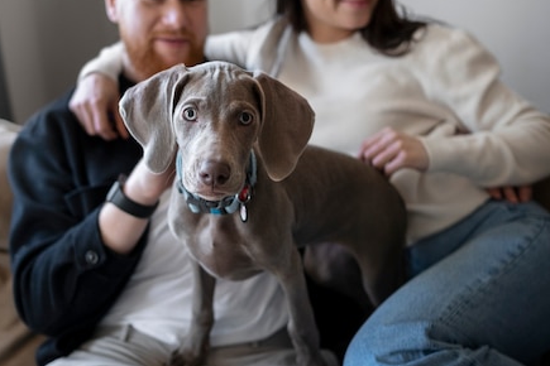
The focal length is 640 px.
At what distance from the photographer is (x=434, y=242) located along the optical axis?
145 centimetres

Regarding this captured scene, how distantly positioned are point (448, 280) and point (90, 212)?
2.39 ft

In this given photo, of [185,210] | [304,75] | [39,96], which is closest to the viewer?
[185,210]

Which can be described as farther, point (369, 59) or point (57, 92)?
point (57, 92)

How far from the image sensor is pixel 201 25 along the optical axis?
1.42 meters

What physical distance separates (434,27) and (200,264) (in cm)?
84

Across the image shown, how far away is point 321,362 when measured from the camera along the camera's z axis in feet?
3.95

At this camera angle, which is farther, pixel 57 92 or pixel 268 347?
pixel 57 92

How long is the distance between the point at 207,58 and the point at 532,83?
1.07m

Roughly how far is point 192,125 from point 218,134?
0.04 meters

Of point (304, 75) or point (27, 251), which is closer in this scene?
point (27, 251)

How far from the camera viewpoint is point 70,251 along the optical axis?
1.21m

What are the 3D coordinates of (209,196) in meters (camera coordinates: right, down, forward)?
(-0.08, 0.02, 0.80)

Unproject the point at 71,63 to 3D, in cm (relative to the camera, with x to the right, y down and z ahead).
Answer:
(-74, -44, 231)

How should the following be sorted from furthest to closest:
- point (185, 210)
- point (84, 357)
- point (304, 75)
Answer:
point (304, 75), point (84, 357), point (185, 210)

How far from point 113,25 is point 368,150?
131cm

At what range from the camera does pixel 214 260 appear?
39.9 inches

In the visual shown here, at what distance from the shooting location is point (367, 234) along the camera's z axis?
1.24 m

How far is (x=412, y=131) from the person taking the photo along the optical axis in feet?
4.83

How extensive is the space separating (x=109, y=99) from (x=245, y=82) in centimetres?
63

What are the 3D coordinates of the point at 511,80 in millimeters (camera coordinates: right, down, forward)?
(755, -330, 2081)

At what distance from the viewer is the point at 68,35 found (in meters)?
2.27

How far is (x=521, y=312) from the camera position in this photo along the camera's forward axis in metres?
1.22
